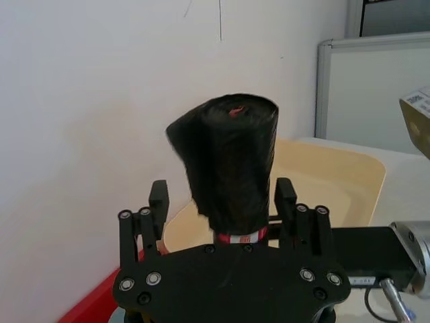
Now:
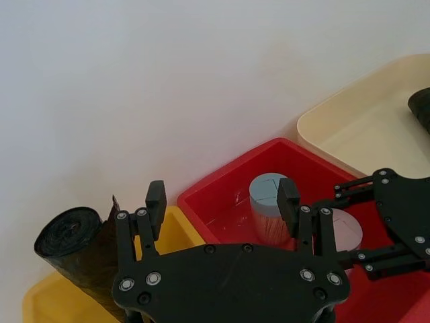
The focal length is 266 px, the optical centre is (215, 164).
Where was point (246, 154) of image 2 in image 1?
[116, 272]
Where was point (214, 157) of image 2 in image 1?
[75, 288]
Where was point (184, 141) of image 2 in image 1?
[28, 286]
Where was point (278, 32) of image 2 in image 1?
[125, 155]
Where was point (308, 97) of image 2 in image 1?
[174, 199]
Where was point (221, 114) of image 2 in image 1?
[74, 243]
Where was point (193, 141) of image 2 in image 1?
[42, 282]
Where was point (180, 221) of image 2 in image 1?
out of view
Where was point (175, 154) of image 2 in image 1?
[17, 304]
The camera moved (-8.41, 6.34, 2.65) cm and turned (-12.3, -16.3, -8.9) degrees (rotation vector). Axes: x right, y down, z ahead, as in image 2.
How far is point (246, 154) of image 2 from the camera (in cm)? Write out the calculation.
In image 1: (116, 272)
Lens distortion: small
Corrected for the turn = (116, 272) rotated by (12.3, 16.3, 8.9) degrees = (189, 196)
Disparity in x = 189 - 246 = -57 px
Pixels from centre = 189 - 215 = -26 px
Depth = (focal length * move right - pixels from centre * move ahead) / disparity = (266 * (-8.41) - (-26) * 2.65) / (-57) = (-2237.06 - (-68.9)) / (-57) = -2168.16 / (-57) = 38.0 cm
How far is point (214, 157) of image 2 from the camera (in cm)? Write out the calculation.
In image 1: (75, 288)
Lens distortion: small
Corrected for the turn = (75, 288) rotated by (12.3, 16.3, 8.9) degrees = (156, 202)
Disparity in x = 156 - 214 = -58 px
Pixels from centre = 156 - 215 = -59 px
Depth = (focal length * move right - pixels from centre * move ahead) / disparity = (266 * (-8.41) - (-59) * 2.65) / (-58) = (-2237.06 - (-156.35)) / (-58) = -2080.71 / (-58) = 35.9 cm
